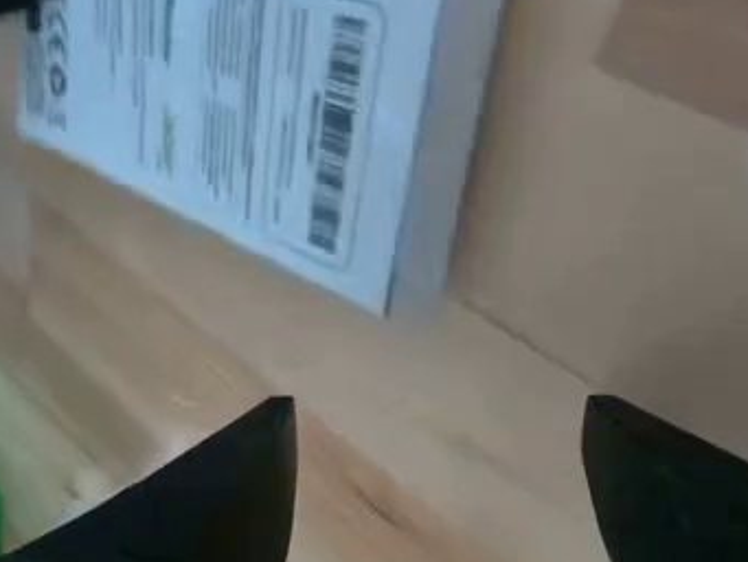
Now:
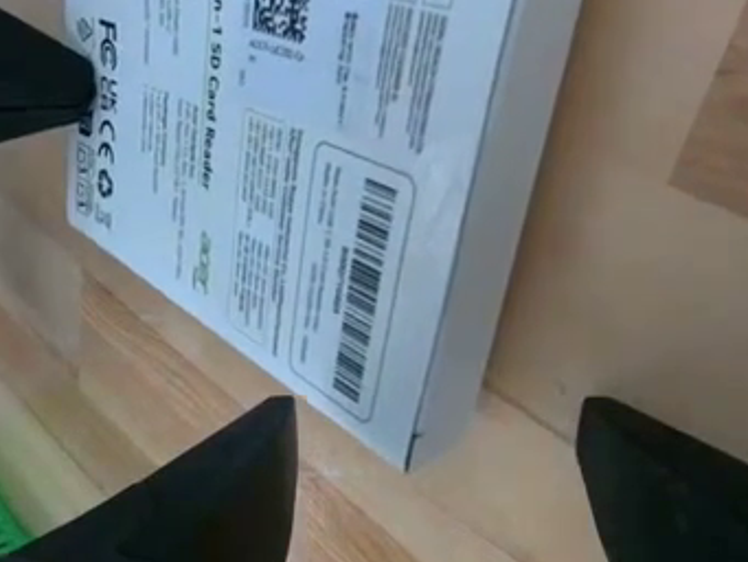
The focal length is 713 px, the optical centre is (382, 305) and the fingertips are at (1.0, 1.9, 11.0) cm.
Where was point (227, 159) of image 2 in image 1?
[188, 26]
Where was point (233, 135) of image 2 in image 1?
out of view
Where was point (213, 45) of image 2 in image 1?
out of view
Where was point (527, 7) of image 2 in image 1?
out of view
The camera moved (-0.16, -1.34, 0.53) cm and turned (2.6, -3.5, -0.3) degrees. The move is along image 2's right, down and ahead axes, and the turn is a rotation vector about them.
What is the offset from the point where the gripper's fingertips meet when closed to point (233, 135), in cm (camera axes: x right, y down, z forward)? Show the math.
In image 1: out of view, so can't triangulate
Estimated depth ≈ 13.3 cm
Right of the camera = (x − centre x) × depth / focal length = (233 − 382) × 13.3 / 713 = -2.8 cm
Down from the camera = (y − centre y) × depth / focal length = (135 − 305) × 13.3 / 713 = -3.2 cm
Offset = (right, down, depth) − fingertips = (-2.8, -3.2, 13.3) − (1.0, 1.9, 11.0) = (-3.8, -5.1, 2.3) cm
Between the fingers? no
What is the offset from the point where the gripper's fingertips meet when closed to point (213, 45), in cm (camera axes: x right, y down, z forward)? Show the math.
In image 1: out of view, so can't triangulate
Estimated depth ≈ 13.3 cm
Right of the camera = (x − centre x) × depth / focal length = (213 − 382) × 13.3 / 713 = -3.2 cm
Down from the camera = (y − centre y) × depth / focal length = (45 − 305) × 13.3 / 713 = -4.8 cm
Offset = (right, down, depth) − fingertips = (-3.2, -4.8, 13.3) − (1.0, 1.9, 11.0) = (-4.2, -6.7, 2.3) cm
Between the fingers? no
